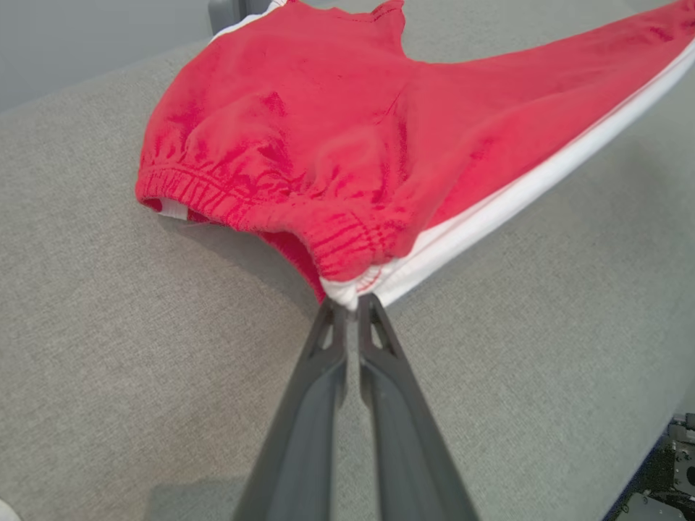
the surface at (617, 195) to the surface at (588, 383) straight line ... 17.3 cm.
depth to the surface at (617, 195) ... 30.1 cm.
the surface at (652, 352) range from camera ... 25.3 cm.
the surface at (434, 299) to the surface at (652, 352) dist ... 18.2 cm.
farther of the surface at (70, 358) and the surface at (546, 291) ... The surface at (546, 291).
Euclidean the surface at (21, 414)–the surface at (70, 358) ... 3.4 cm.
